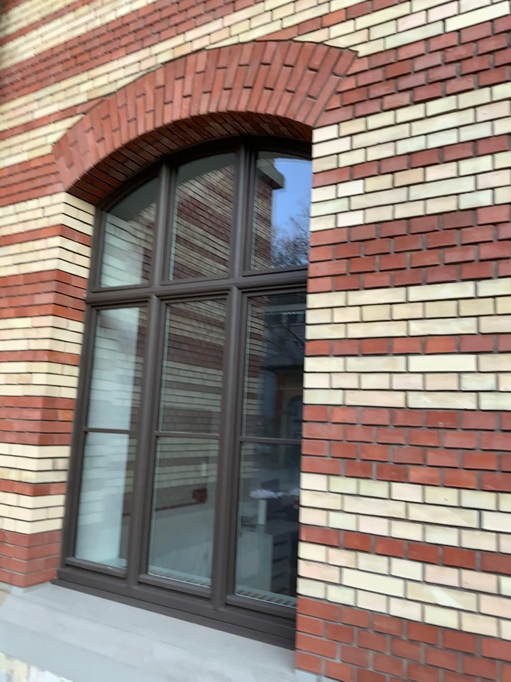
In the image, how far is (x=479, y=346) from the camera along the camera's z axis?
210 cm

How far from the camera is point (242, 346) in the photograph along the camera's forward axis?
2.97 meters

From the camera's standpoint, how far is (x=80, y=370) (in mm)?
3527

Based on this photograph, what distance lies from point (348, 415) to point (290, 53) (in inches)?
69.7

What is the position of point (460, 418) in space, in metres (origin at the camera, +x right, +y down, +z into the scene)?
(0.76, 0.31, 2.10)

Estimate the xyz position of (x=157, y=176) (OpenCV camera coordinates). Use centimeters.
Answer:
(-62, -101, 362)

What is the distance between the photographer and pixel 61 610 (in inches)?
116

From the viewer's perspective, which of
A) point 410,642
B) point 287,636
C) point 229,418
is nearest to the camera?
point 410,642

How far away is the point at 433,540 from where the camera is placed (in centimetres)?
208

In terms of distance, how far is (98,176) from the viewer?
3.55 metres

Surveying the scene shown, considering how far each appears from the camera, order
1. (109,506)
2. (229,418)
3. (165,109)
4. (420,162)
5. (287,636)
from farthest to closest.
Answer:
(109,506)
(165,109)
(229,418)
(287,636)
(420,162)

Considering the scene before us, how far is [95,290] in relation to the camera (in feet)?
12.0

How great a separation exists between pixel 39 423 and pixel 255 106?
2148 millimetres

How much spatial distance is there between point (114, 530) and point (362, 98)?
120 inches

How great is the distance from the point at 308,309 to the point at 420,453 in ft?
2.52

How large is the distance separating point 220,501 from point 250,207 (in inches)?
61.0

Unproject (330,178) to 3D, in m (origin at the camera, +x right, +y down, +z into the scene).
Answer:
(0.34, -0.70, 2.54)

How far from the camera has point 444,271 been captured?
2209mm

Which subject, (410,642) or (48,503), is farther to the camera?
(48,503)

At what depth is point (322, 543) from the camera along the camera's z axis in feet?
7.51

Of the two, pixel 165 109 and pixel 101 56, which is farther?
pixel 101 56

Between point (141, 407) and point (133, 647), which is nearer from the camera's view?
point (133, 647)

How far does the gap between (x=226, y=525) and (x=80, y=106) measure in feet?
8.69
